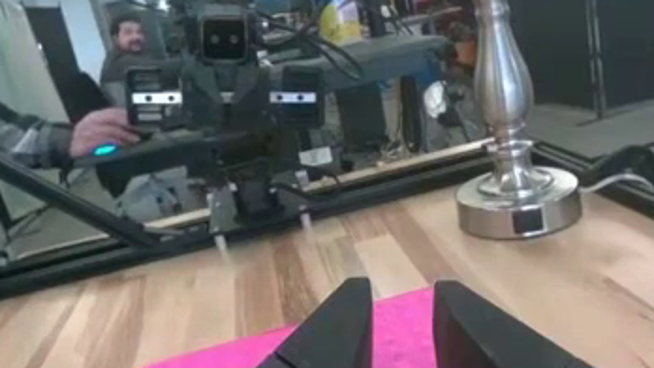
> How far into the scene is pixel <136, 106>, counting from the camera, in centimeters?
Maybe 57.4 cm.
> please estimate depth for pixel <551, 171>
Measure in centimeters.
About 65.7 cm.
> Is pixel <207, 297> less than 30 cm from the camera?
No.
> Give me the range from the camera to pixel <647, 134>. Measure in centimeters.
That's 352.6 cm.
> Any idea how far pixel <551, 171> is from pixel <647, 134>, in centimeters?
It's about 331.2 cm.
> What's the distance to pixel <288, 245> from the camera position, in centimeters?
Roughly 71.3 cm.
